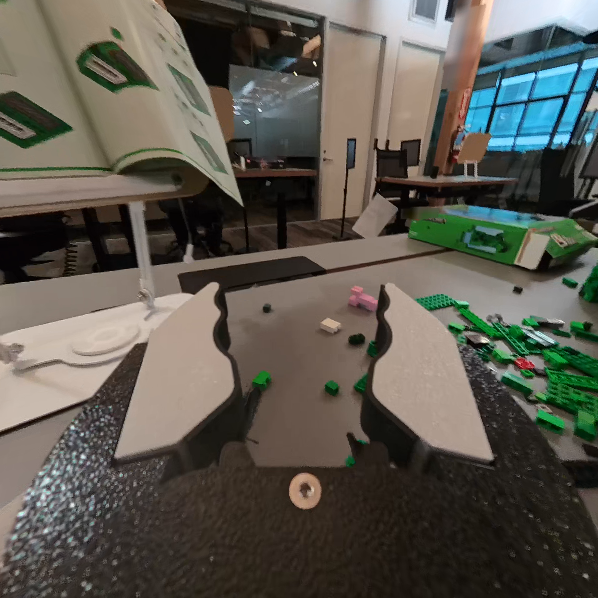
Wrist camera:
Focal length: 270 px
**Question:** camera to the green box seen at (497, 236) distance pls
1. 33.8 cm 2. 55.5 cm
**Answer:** 2.

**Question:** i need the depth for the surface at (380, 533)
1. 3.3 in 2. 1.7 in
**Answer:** 2.

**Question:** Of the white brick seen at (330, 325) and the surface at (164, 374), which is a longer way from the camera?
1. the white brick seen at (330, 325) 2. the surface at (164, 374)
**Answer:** 1.

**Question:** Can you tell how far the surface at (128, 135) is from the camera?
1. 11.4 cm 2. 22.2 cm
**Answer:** 2.

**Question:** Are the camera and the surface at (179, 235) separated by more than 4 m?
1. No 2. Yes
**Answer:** 1.

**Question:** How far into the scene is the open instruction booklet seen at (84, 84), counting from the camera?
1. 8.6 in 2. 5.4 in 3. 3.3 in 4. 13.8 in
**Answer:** 1.

